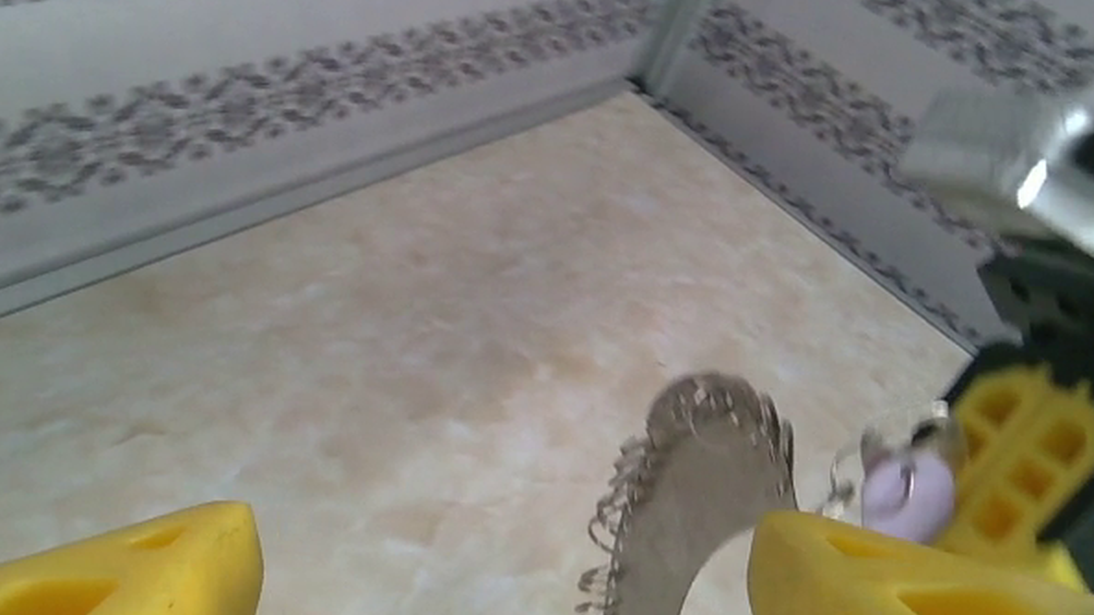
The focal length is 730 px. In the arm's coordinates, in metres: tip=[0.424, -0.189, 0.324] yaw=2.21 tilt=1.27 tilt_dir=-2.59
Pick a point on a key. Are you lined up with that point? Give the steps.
Key: at (901, 494)
Going straight down, the gripper lands: below the picture
Offset right in the picture ~ 0.113 m
Offset up in the picture ~ 0.048 m
Picture right, in the arm's axes = (cos(yaw), sin(yaw)) = (cos(2.21), sin(2.21)) = (-0.597, 0.803)
Picture up, in the arm's axes = (-sin(yaw), cos(yaw)) = (-0.803, -0.597)
Move = offset right * picture right + offset up * picture up = 0.113 * (-0.597, 0.803) + 0.048 * (-0.803, -0.597) = (-0.106, 0.062) m
Goal = tip + move = (0.424, -0.189) + (-0.106, 0.062) = (0.318, -0.127) m
Length of the move = sqrt((-0.106)**2 + 0.062**2) = 0.123 m
Lined up (within 0.02 m)? 0.123 >= 0.02, so no
